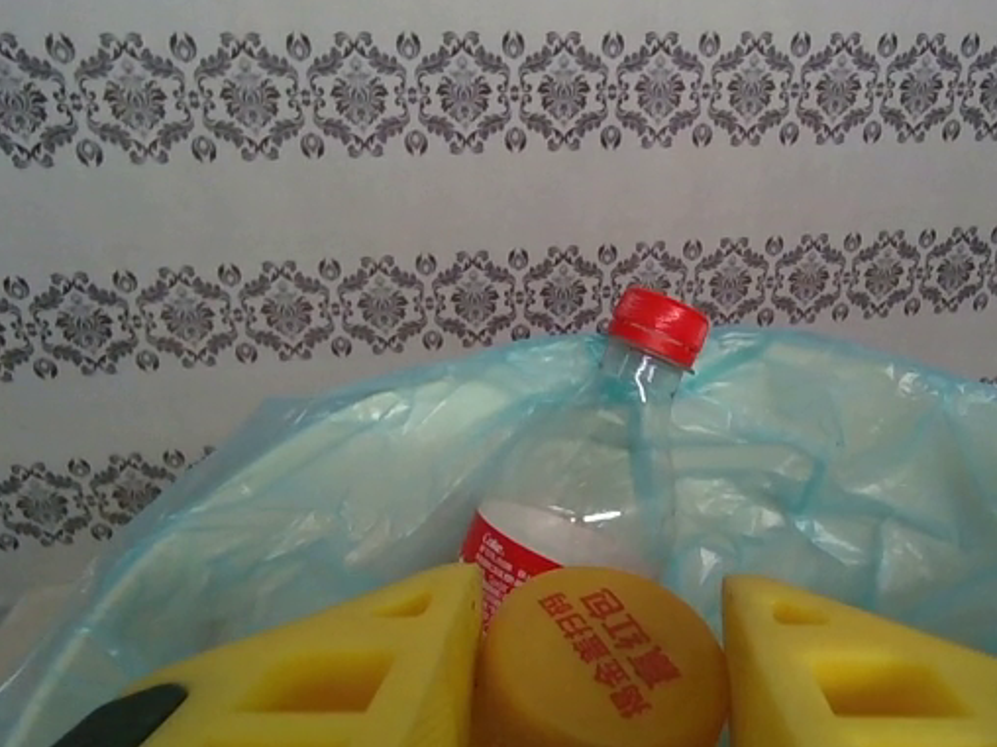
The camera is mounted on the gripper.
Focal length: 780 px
[request] If crop_x is updated from the turquoise liner located at (923, 481)'s center x to the red-capped bottle located at (605, 481)'s center x, does the crop move toward the right or left?
[reply] left
[request] Consider two claims. First: the turquoise liner located at (923, 481) is farther from the lens than the yellow-capped bottle located at (599, 677). Second: the yellow-capped bottle located at (599, 677) is farther from the lens than the turquoise liner located at (923, 481). Which one is wrong, the first claim or the second claim?
[reply] the second claim
[request] If the yellow-capped bottle located at (599, 677) and the turquoise liner located at (923, 481) swapped places, would the yellow-capped bottle located at (599, 677) end up closer to the camera than it is now?
[reply] no
[request] To help someone find the red-capped bottle located at (605, 481), should I tell them to look right of the turquoise liner located at (923, 481) in the image?
[reply] no
